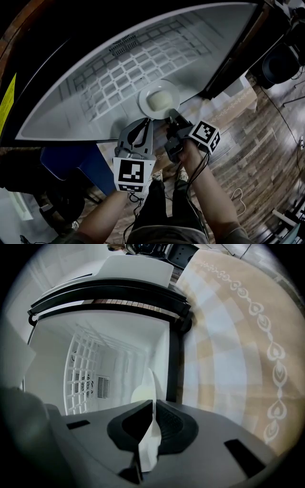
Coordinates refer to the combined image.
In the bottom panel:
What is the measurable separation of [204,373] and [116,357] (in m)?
0.311

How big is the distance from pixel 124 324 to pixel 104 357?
21.0 centimetres

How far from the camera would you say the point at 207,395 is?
9.9 centimetres

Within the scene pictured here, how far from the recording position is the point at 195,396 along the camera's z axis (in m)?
0.118

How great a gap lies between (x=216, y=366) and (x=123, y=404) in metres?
0.340

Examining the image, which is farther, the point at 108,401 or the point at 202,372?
the point at 108,401

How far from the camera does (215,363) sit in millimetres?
92

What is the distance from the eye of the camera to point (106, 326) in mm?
141

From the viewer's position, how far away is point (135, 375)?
30.4 cm

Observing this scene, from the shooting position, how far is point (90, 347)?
0.630 ft

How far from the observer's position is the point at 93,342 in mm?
205

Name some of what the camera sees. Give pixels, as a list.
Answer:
- pale patterned mat (238, 339)

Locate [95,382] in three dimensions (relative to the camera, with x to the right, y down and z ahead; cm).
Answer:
(-24.5, 6.9, 25.1)

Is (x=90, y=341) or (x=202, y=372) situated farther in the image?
(x=90, y=341)

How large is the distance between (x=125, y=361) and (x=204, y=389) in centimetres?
29.2

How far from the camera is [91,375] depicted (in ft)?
0.767

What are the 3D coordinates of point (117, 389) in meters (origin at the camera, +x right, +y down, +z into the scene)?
(-0.154, 0.100, 0.279)
